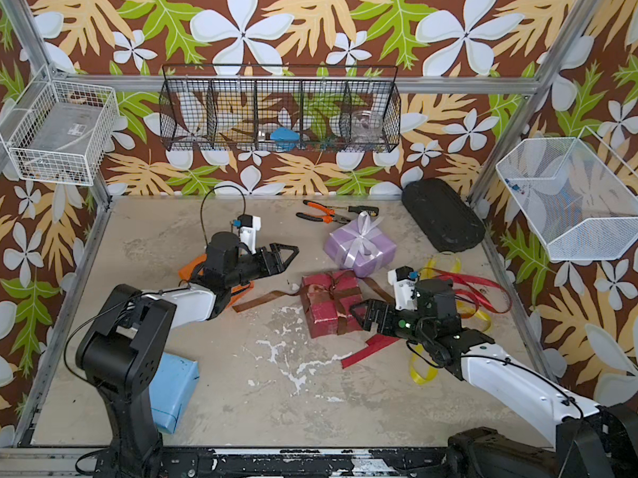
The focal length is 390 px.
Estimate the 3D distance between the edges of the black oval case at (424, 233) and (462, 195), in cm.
17.5
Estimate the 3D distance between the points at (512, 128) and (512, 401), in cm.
80.0
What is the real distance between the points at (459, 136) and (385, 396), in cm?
73.8
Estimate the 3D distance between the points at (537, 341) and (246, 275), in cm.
76.7
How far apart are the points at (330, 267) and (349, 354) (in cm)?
24.5
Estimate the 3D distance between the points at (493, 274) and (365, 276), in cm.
36.5
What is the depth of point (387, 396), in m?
0.86
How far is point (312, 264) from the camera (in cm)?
108.0
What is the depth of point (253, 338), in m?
0.94
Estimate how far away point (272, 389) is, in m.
0.86
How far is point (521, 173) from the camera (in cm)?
105.2
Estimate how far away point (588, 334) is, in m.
0.82
